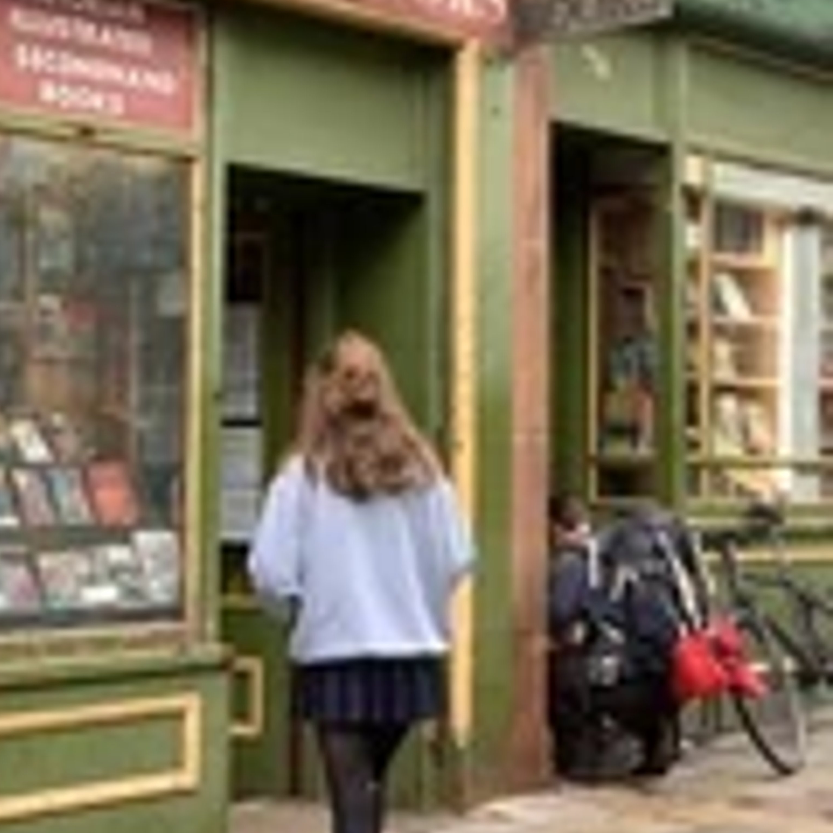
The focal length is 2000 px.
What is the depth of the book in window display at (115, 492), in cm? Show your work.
Endpoints: (103, 459), (121, 526)
Real size ≈ 24.2 cm
Apparent size = √((121 - 103)² + (526 - 459)²) = 69 px
Distance from the camera = focal length · real size / apparent size = 2000 · 24.2 / 69 = 701.4 cm
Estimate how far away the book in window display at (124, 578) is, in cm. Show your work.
Endpoints: (113, 543), (126, 606)
Real size ≈ 22.5 cm
Apparent size = √((126 - 113)² + (606 - 543)²) = 64 px
Distance from the camera = focal length · real size / apparent size = 2000 · 22.5 / 64 = 703.1 cm
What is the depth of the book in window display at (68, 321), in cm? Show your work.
Endpoints: (63, 294), (63, 359)
Real size ≈ 22.0 cm
Apparent size = 359 - 294 = 65 px
Distance from the camera = focal length · real size / apparent size = 2000 · 22.0 / 65 = 676.9 cm
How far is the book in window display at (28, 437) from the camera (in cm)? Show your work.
Endpoints: (18, 416), (42, 463)
Real size ≈ 18.0 cm
Apparent size = √((42 - 18)² + (463 - 416)²) = 53 px
Distance from the camera = focal length · real size / apparent size = 2000 · 18.0 / 53 = 679.2 cm
